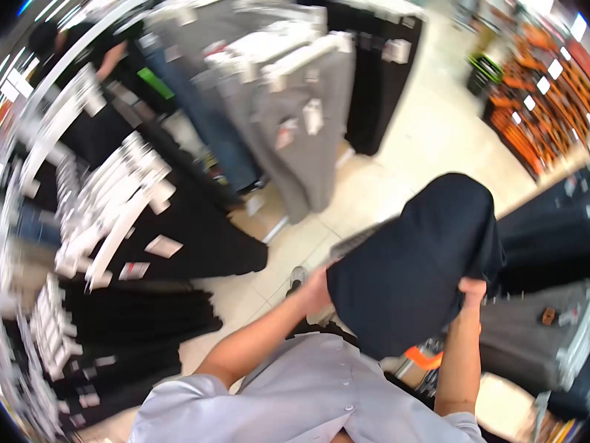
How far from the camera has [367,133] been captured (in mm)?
1260

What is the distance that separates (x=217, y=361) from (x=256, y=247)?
3.312 ft

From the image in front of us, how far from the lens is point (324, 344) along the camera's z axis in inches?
16.82

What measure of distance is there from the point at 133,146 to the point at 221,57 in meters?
0.268

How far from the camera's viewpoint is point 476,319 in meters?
0.254

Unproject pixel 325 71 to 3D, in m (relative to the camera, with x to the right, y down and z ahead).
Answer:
(0.072, -0.364, 0.458)

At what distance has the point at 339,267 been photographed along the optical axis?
13.06 inches

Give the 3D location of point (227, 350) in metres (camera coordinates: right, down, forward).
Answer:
(-0.118, 0.223, 0.336)

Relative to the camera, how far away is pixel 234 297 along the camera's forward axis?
1.332m

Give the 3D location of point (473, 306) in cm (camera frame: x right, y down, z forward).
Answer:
(27.8, 13.3, 25.3)

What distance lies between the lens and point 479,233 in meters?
0.201

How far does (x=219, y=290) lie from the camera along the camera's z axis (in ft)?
4.503

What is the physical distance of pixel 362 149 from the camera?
1.421 m

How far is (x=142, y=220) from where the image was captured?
3.827 feet
